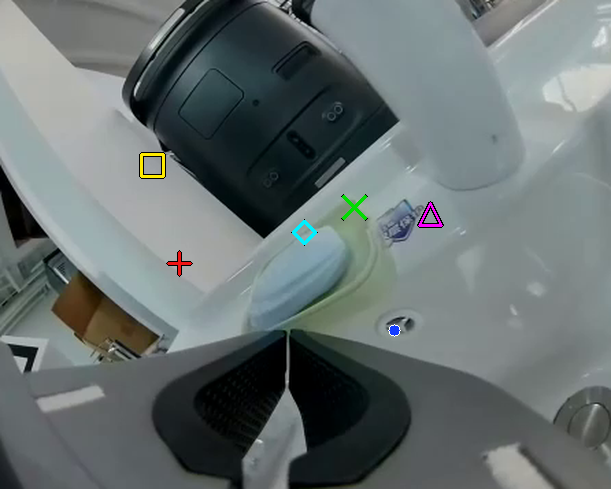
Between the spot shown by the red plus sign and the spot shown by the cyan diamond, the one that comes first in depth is the spot shown by the cyan diamond.
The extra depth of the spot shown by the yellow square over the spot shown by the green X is 226mm.
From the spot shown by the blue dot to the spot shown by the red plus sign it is 342mm.
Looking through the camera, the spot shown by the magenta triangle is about 104mm away.
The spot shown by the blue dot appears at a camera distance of 119mm.
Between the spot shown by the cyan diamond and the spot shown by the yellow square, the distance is 431mm.
